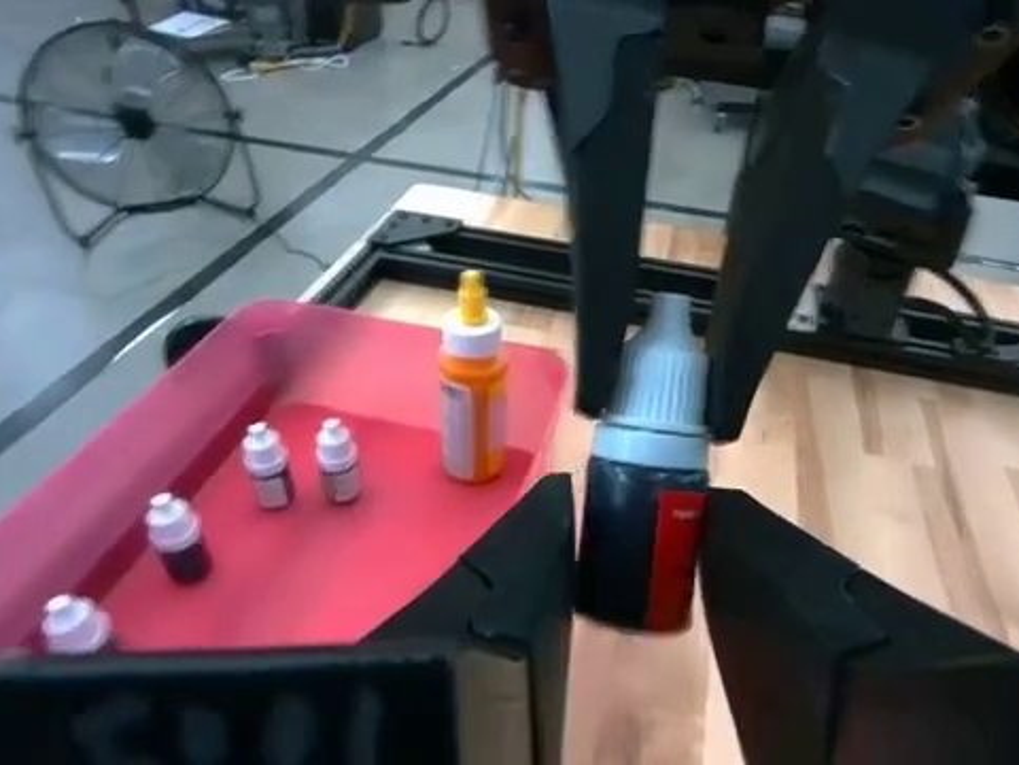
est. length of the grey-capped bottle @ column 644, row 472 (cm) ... 5.0
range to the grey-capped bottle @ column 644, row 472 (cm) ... 9.7
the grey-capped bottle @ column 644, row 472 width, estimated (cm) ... 1.7
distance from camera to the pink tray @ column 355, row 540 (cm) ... 34.2
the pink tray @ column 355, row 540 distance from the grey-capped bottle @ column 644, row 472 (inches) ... 11.1
